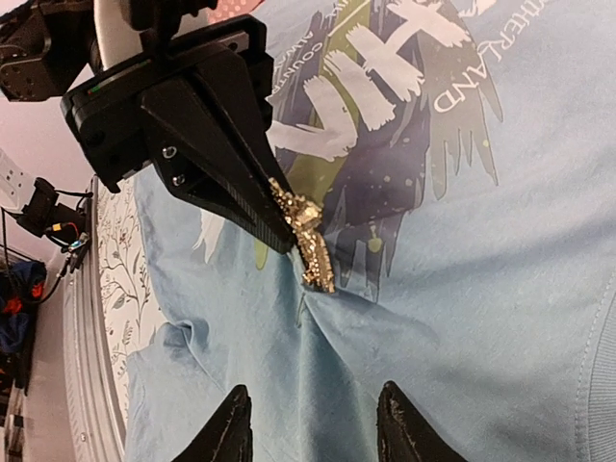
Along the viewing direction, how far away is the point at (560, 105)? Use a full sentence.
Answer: The range from the camera to the point at (560, 105) is 11.3 centimeters.
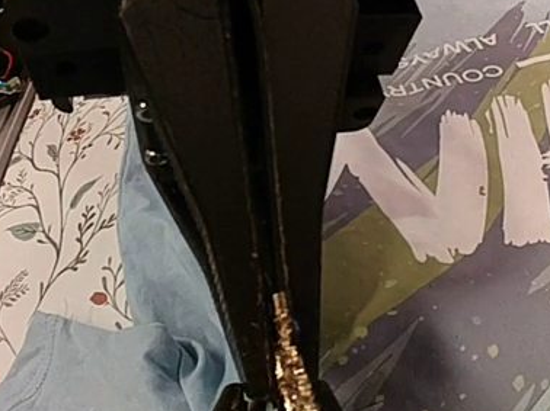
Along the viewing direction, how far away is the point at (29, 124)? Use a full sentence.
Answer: The range from the camera to the point at (29, 124) is 39.0 centimeters.
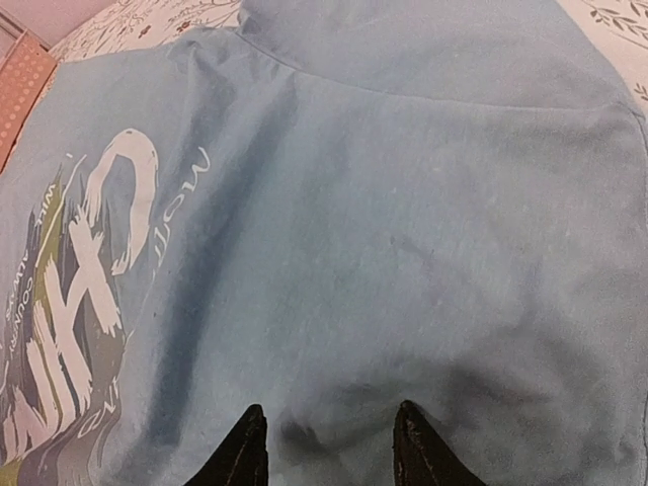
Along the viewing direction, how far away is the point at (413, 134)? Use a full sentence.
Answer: The range from the camera to the point at (413, 134) is 12.0 centimeters.
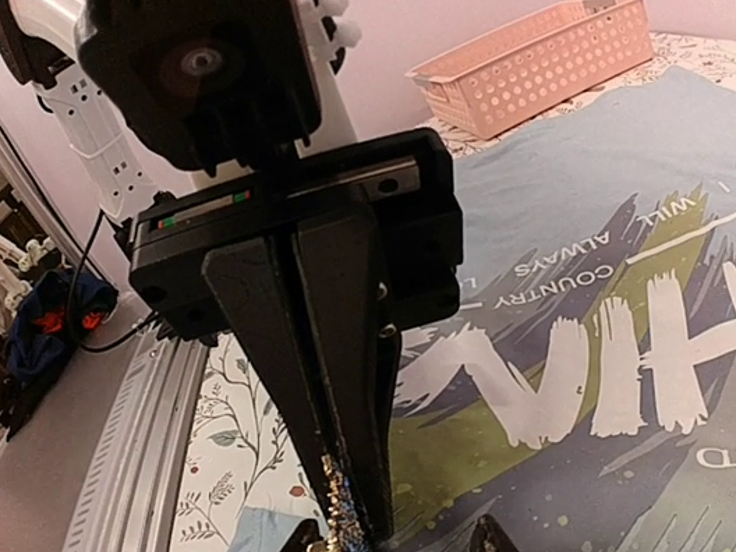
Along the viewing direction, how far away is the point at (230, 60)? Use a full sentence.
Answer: The range from the camera to the point at (230, 60) is 7.3 centimeters.
